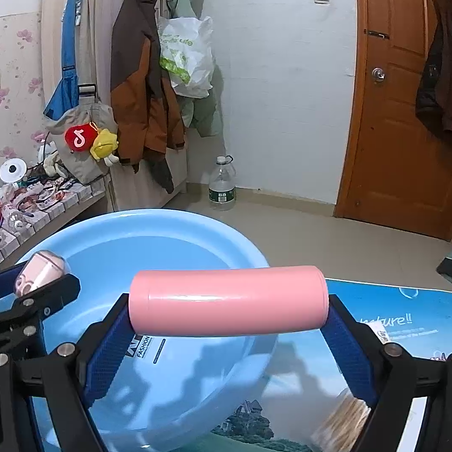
Across, is the pink cylinder bigger than 4.4 centimetres? (Y/N)
Answer: N
Please report the distance between the lens and the pink cylinder. (in centimetres) Digits only.
Answer: 10.1
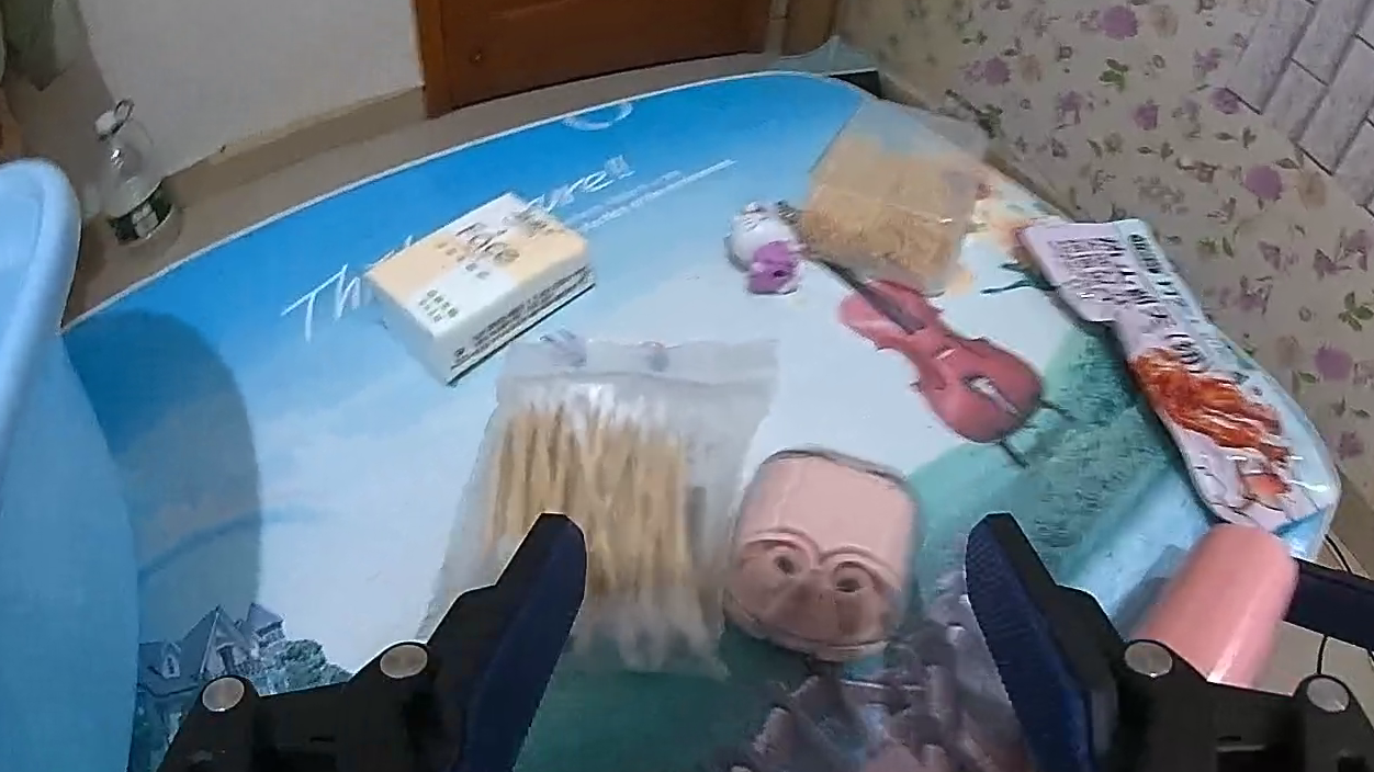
Across, is the pink holder at (830,526) bigger than 9 centimetres? (Y/N)
Answer: N
Please report the distance between the lens and the snack packet at (1257,457). (in centimetres) Digits only.
Answer: 18.7
